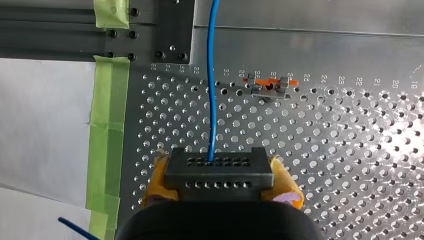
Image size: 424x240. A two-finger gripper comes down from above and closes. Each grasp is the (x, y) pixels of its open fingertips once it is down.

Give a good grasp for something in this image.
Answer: [[272, 103], [278, 66]]

